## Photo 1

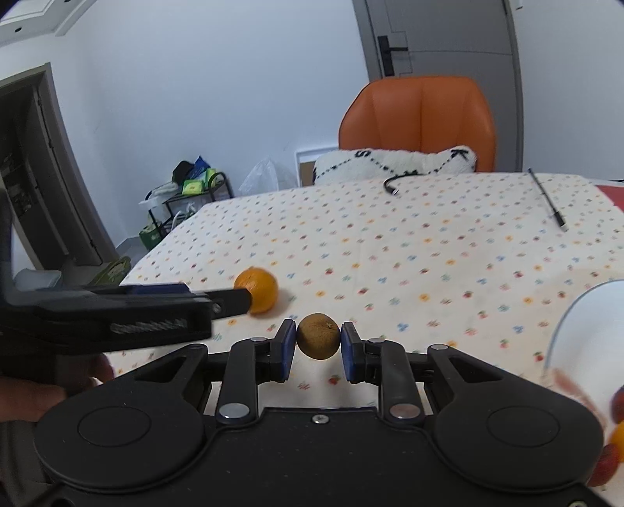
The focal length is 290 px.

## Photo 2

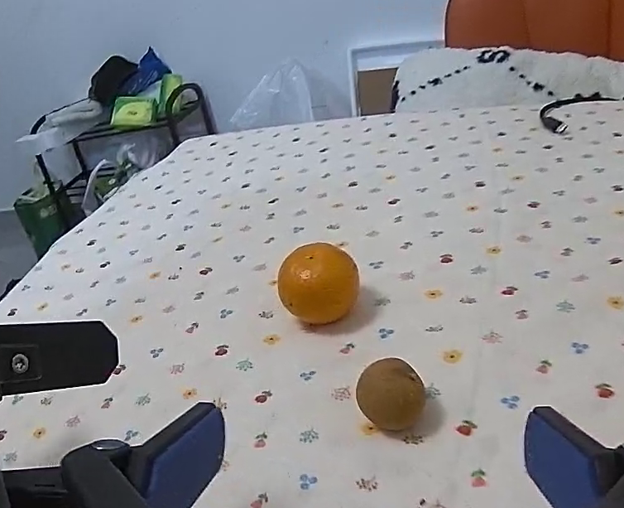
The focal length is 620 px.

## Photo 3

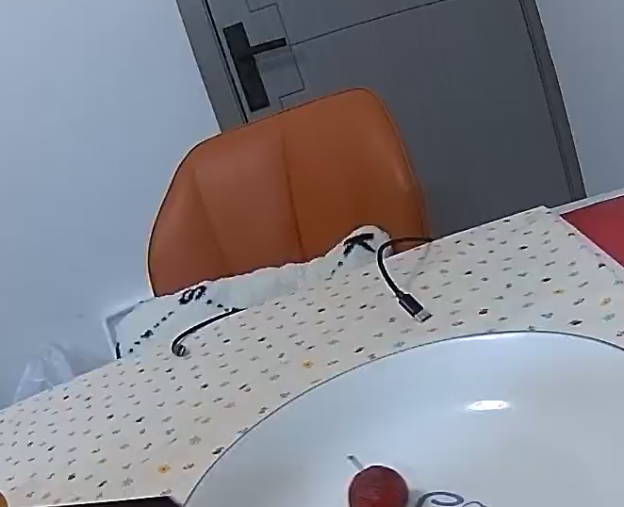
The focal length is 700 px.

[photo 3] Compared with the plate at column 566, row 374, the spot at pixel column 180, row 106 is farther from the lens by 1.521 meters.
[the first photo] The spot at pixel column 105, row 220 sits 2.163 meters from the camera.
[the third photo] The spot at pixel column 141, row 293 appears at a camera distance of 1.917 meters.
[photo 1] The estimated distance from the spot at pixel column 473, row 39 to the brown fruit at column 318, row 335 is 1.713 meters.
